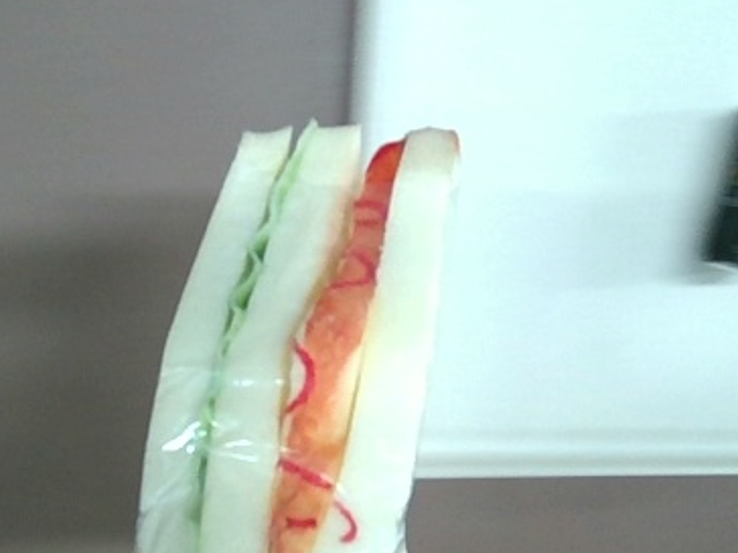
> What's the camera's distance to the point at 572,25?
Roughly 0.341 metres
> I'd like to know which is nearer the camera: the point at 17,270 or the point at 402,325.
The point at 402,325
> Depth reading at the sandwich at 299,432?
Roughly 0.135 metres
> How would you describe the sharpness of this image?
The image is somewhat soft and slightly blurred, with limited fine detail.
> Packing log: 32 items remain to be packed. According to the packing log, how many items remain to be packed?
The log states that 32 items remain to be packed.
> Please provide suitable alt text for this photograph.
A layered sandwich with green and reddish-orange fillings in clear wrapping, seen in front of a white object and a greyish-brown background.
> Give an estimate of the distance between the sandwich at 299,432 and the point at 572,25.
Roughly 0.267 metres
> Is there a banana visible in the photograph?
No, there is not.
